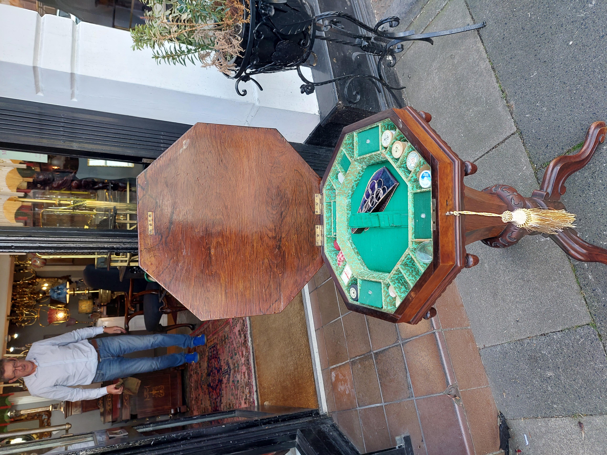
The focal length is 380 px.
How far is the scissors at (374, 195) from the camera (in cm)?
144.5
